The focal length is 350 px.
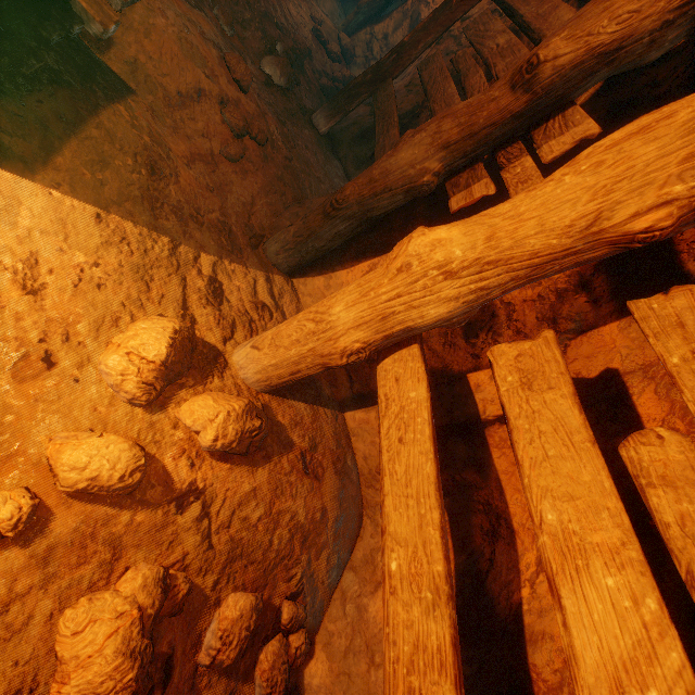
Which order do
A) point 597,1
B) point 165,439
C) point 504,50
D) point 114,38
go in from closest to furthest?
1. point 165,439
2. point 597,1
3. point 114,38
4. point 504,50

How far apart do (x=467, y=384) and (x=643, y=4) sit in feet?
6.24

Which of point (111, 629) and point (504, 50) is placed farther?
point (504, 50)

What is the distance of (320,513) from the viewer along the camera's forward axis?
2.04 metres

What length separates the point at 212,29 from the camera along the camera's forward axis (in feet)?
9.71

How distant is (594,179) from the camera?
1.13 metres

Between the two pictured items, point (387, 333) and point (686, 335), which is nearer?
point (686, 335)

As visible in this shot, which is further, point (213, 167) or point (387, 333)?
point (213, 167)

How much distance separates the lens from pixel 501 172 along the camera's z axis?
1.93 meters

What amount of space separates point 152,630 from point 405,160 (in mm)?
2566

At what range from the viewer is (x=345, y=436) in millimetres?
2379

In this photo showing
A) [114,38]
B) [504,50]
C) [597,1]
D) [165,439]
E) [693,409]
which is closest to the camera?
[693,409]

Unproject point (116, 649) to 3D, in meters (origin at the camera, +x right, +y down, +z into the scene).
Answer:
(-0.72, 0.94, 1.08)

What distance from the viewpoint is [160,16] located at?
7.82 ft

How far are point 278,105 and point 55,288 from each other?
3341 millimetres

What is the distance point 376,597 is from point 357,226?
7.60ft

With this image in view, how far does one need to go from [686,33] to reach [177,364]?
9.17 feet

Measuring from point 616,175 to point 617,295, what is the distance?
838 millimetres

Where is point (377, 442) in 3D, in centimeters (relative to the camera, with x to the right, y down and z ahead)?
(20, 62, 229)

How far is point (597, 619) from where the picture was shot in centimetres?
86

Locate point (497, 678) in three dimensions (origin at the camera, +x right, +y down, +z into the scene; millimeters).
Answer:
(591, 1299, 1365)

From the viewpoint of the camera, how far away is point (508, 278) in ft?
4.38

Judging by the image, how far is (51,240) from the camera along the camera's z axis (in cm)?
147
